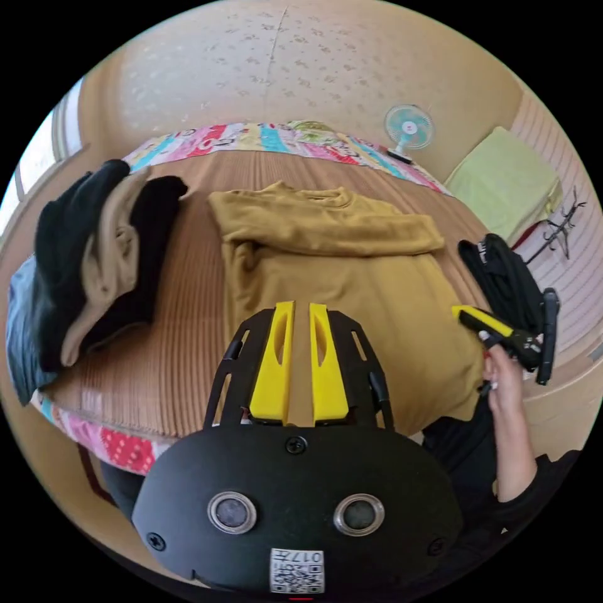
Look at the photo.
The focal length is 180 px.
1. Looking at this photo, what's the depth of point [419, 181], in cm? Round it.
77
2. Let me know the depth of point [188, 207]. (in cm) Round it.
30
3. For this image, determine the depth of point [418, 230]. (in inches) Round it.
15
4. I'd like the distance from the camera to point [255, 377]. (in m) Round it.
0.07
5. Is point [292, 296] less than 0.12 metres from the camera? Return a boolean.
False
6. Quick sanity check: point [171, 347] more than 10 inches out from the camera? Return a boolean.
False
